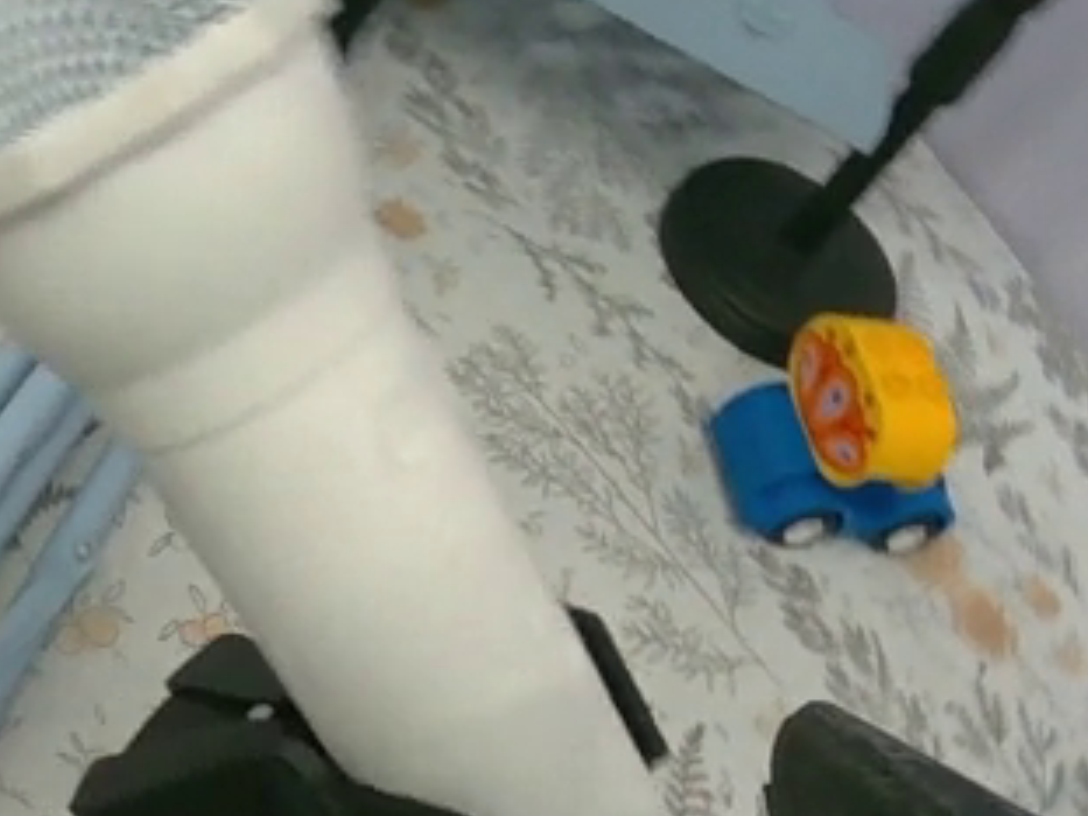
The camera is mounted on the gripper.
Operator: Which way does the black mic holder located at [774, 250] have to go in the picture to reach the yellow toy block located at [865, 379]? Up or down?
Robot: down
Operator: To bring the black mic holder located at [774, 250] to the white microphone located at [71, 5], is the motion to the right or to the left in the image?
Robot: left
Operator: The yellow toy block located at [865, 379] stays where it is. Does the white microphone need to be moved left or right to reach it?
Robot: right
Operator: Can you tell me if the yellow toy block located at [865, 379] is too wide for a gripper that opens to 0.84 inches?
Robot: yes
Operator: If the robot picked up the black mic holder located at [774, 250] and set it down at the white microphone, would the object move farther from the camera or closer to the camera?
Robot: closer
